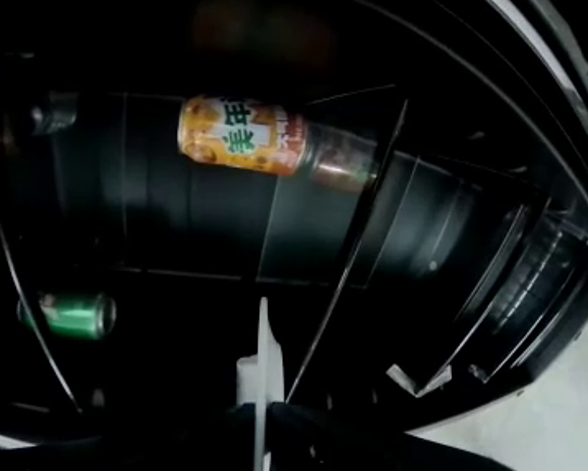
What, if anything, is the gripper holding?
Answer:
The gripper does not appear to be holding anything.
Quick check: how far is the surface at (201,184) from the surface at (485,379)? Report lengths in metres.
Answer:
0.58 m.
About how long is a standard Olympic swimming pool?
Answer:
A standard Olympic swimming pool is 50 metres long.
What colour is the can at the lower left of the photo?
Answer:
That can is green.
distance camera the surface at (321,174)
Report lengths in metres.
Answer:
0.25 m.
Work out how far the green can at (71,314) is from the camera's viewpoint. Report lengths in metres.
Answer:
0.21 m.
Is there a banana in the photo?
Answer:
No, there isn't.
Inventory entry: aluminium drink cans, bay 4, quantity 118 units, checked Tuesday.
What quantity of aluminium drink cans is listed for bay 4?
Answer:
The listed quantity is 118 units.
